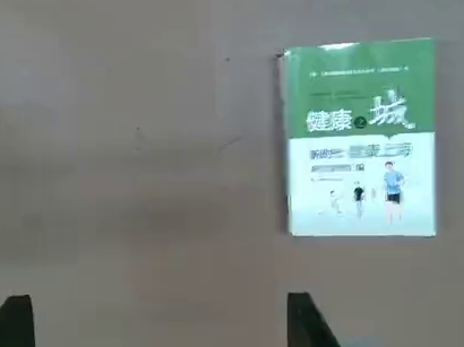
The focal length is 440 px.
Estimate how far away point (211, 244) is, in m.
0.625
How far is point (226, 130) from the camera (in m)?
0.603
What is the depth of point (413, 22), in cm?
55.3
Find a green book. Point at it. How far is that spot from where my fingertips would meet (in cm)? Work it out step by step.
Where the fingertips would meet: pixel (164, 296), depth ≈ 15.6 cm
Green book: pixel (360, 137), depth ≈ 53.4 cm
Ahead = object depth − fingertip depth = 53.4 − 15.6 = 37.8 cm
Right of the fingertips ≈ 21.9 cm
Down from the fingertips ≈ -6.2 cm
Total distance = √(ahead² + right² + down²) = √(37.8² + 21.9² + (-6.2)²) = 44.1 cm
